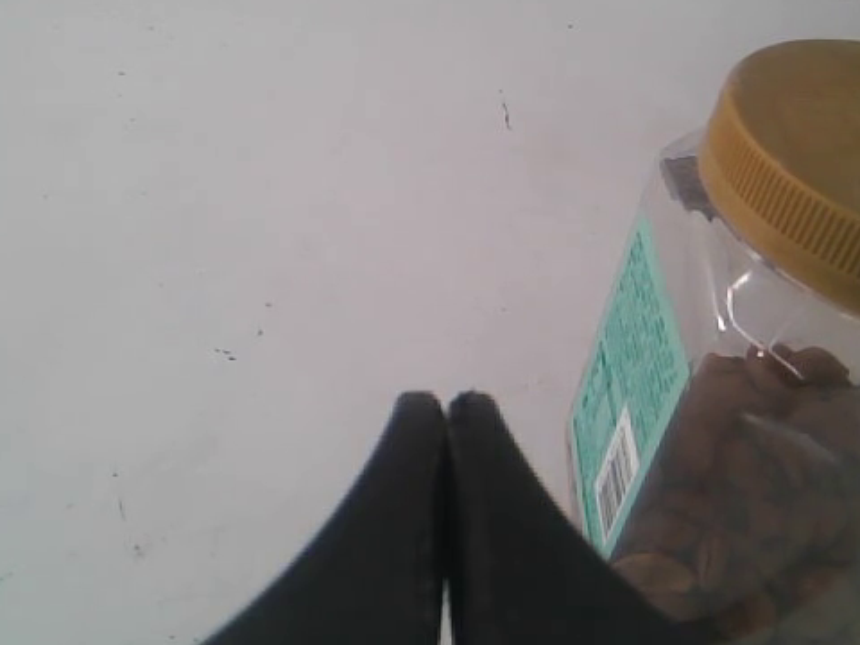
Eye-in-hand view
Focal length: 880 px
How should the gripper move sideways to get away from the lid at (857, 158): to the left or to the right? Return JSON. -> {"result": "left"}
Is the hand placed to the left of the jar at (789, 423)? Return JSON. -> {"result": true}
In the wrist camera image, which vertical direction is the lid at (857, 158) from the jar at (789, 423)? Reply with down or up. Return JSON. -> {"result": "up"}
